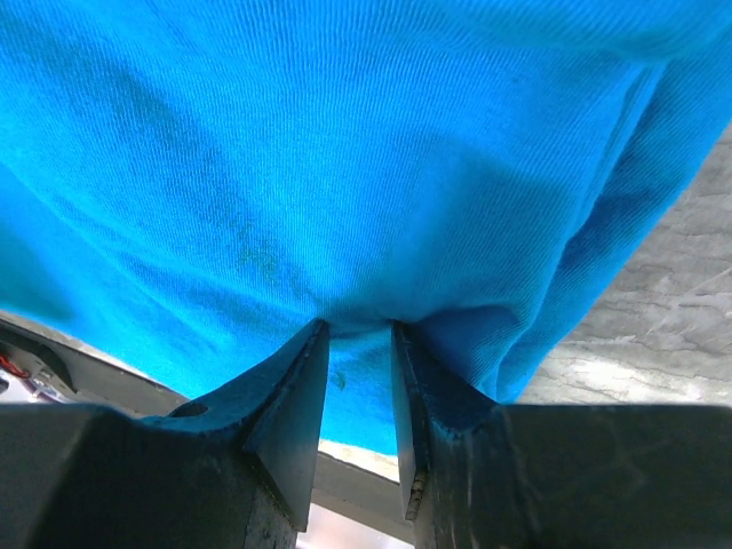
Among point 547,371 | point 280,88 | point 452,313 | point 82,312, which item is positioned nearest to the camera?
point 280,88

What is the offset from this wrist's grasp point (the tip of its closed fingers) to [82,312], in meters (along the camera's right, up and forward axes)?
(-0.110, 0.002, 0.027)

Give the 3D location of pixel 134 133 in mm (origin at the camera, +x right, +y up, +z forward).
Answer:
(-58, 34, 108)

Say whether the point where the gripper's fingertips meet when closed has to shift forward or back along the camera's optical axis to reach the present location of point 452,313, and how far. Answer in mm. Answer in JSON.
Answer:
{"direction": "back", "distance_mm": 34}

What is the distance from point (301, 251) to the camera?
4.67 inches

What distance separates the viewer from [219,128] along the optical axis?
10.2 centimetres

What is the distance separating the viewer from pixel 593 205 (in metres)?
0.087

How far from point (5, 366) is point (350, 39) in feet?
1.566

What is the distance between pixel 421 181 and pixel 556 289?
0.041m

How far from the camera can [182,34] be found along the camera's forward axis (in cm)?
8.7

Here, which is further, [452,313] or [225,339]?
[225,339]

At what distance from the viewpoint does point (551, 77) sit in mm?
72

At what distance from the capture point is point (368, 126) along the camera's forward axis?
0.090 m

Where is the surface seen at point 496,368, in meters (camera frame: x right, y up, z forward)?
(0.034, -0.027, 0.125)

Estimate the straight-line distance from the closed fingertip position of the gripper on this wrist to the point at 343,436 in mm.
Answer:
54

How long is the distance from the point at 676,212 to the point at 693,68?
0.115 feet

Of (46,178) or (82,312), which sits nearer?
(46,178)

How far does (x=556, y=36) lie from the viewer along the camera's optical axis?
0.217ft

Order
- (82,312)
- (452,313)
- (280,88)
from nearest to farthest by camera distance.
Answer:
(280,88), (452,313), (82,312)

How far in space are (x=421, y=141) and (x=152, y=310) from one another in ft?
0.396

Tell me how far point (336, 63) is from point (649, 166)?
0.060m

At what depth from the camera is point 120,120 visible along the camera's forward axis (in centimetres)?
10.7

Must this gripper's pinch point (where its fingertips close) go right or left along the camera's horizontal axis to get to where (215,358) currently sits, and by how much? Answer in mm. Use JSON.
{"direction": "left", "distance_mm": 53}

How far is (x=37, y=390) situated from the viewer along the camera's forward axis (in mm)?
454

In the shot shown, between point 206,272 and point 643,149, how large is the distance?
114 millimetres

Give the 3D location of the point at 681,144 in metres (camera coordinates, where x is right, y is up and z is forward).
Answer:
(0.053, 0.022, 0.077)
